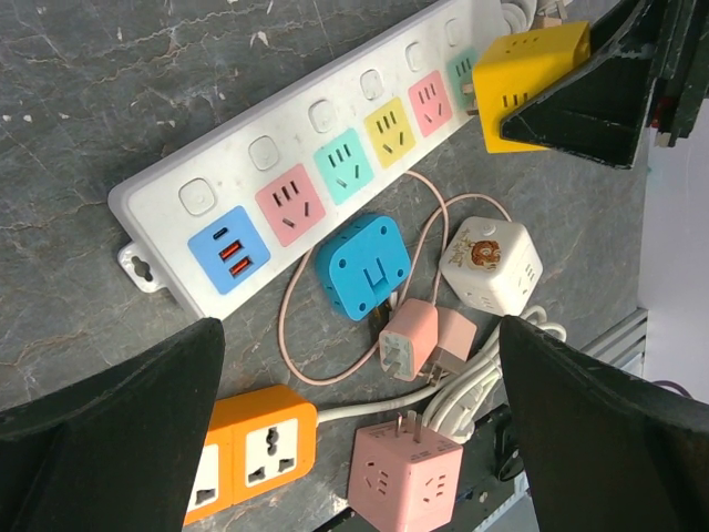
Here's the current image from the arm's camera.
Question: Is this statement true or false: the yellow cube adapter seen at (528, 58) is not to the right of the white power strip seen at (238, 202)?
Options: false | true
Answer: false

Question: Which way, right or left in the camera's view, would the yellow cube adapter move if kicked on the side turned toward the white power strip?
Options: right | left
Answer: right

